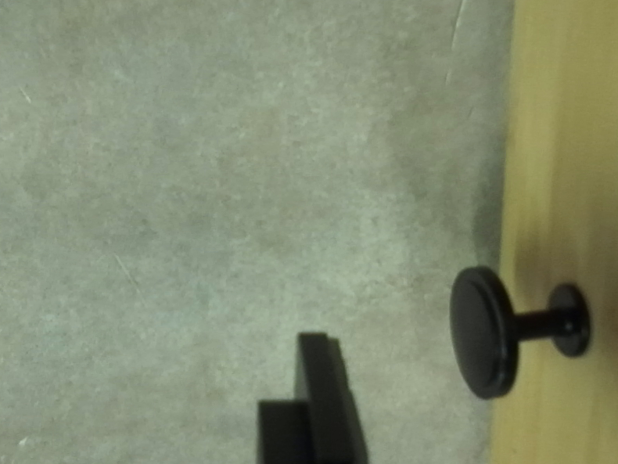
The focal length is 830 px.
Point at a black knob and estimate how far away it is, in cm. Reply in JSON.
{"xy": [483, 332], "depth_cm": 18.5}
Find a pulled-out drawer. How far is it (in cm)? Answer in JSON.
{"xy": [604, 120], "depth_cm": 16.9}
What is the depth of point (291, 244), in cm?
22.3
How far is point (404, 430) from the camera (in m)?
0.25
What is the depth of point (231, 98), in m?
0.20
